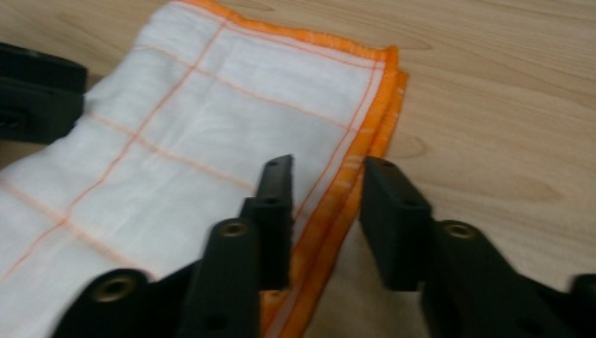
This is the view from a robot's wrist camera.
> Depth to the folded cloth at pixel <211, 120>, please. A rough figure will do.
14 centimeters from the camera.
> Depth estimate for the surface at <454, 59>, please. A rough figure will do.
Looks like 16 centimeters.
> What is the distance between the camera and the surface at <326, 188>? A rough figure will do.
Its depth is about 12 centimeters.
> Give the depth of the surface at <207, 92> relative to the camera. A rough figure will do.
It's about 15 centimeters away.
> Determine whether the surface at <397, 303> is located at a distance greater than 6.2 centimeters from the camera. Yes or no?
Yes.
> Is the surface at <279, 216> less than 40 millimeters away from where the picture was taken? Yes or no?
No.
